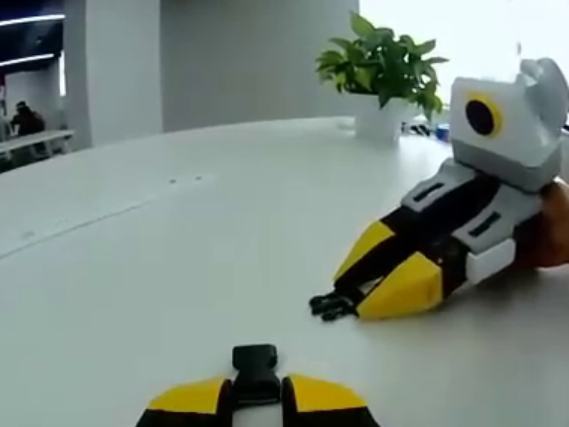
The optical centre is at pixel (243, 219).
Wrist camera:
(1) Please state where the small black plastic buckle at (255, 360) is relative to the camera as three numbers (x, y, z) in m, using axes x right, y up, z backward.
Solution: [0.004, -0.057, -0.133]
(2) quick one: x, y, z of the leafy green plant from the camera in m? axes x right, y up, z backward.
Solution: [0.348, 0.418, -0.666]
